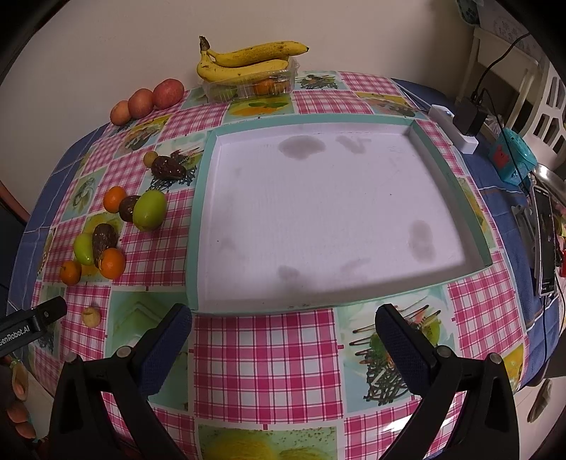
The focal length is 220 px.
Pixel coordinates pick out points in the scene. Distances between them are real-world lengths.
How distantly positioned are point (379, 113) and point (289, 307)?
0.322 m

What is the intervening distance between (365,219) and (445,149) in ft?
0.722

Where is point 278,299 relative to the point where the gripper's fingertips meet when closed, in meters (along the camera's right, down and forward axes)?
(-0.004, 0.011, 0.049)

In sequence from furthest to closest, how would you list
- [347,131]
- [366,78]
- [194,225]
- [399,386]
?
1. [366,78]
2. [347,131]
3. [194,225]
4. [399,386]

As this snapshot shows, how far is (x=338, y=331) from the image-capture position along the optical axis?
0.533 ft

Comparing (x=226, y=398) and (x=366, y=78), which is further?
(x=366, y=78)

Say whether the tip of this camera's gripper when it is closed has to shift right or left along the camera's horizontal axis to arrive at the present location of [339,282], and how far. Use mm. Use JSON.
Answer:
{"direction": "right", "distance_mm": 48}

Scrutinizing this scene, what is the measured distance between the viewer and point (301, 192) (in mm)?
224

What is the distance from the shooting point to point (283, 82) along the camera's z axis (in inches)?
12.50

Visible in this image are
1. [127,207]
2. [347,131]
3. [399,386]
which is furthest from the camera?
[347,131]

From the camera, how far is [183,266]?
20.1 centimetres

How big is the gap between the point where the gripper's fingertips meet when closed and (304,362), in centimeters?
6.4

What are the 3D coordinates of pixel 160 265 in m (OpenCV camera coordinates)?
(-0.128, 0.024, 0.203)

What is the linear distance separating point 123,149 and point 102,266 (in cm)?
28.1

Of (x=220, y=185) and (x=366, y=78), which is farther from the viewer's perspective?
(x=366, y=78)

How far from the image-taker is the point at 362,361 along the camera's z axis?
0.148 metres

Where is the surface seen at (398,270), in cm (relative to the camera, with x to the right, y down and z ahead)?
(10.8, 2.6, 17.9)

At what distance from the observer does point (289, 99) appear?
32.0 cm

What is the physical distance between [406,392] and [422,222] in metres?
0.170

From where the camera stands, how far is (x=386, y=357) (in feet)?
0.480

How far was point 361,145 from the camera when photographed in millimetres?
253

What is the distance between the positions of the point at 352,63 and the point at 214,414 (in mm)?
665

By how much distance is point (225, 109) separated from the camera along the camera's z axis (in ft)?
1.064

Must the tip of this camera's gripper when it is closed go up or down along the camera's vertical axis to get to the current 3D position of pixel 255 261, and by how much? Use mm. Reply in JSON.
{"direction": "up", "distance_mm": 20}

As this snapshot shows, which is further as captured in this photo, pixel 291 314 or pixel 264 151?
pixel 264 151

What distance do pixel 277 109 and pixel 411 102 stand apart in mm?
295

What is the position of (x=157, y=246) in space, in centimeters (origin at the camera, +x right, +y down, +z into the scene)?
(-13.9, 0.4, 21.4)
